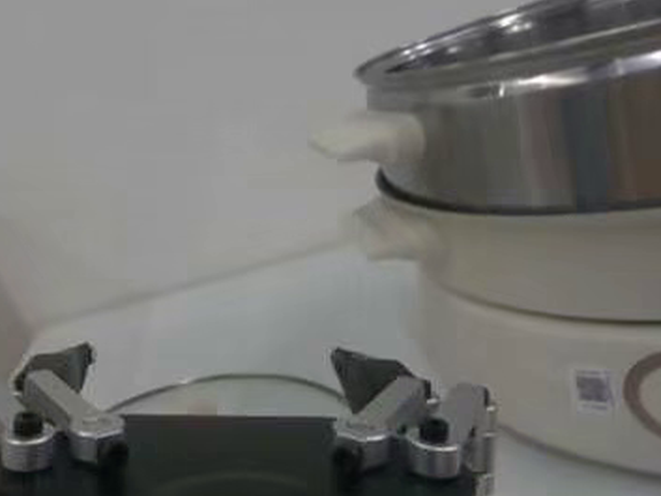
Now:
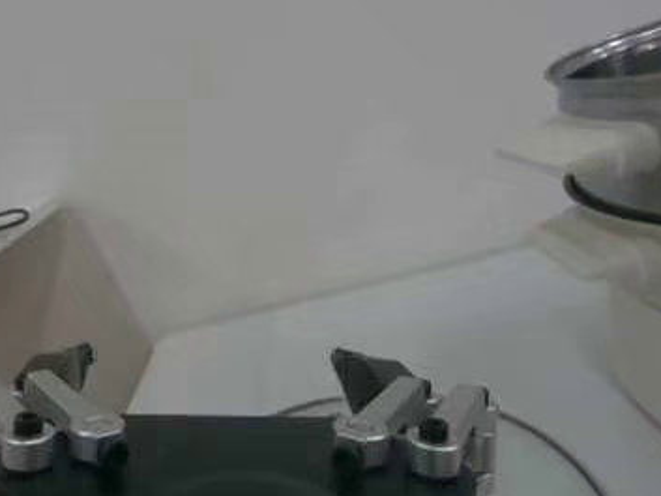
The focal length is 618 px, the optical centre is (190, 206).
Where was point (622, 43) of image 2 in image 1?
[427, 47]
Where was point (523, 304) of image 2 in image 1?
[369, 287]
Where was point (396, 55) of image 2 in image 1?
[259, 49]
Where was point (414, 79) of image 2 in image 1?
[278, 73]
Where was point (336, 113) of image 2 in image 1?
[204, 105]
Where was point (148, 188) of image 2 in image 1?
[23, 180]
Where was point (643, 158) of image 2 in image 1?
[410, 146]
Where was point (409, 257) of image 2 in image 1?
[277, 245]
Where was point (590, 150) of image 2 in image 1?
[367, 139]
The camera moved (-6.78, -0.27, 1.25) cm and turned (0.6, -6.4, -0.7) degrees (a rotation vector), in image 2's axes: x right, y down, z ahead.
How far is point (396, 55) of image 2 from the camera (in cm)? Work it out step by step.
Match in image 1: (259, 49)
Lens distortion: small
Corrected for the turn = (259, 49) rotated by (-0.6, 6.4, 0.7) degrees = (332, 54)
Disparity in x = 332 − 396 = -64 px
Pixels from centre = 332 − 190 = 142 px
Depth = (focal length × move right − pixels from centre × move ahead) / disparity = (618 × (-6.78) − 142 × 1.25) / (-64) = (-4190.04 − 177.5) / (-64) = -4367.54 / (-64) = 68.2 cm
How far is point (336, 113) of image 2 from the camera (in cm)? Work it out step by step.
Match in image 1: (204, 105)
Lens distortion: small
Corrected for the turn = (204, 105) rotated by (-0.6, 6.4, 0.7) degrees = (275, 111)
Disparity in x = 275 − 336 = -61 px
Pixels from centre = 275 − 190 = 85 px
Depth = (focal length × move right − pixels from centre × move ahead) / disparity = (618 × (-6.78) − 85 × 1.25) / (-61) = (-4190.04 − 106.25) / (-61) = -4296.29 / (-61) = 70.4 cm
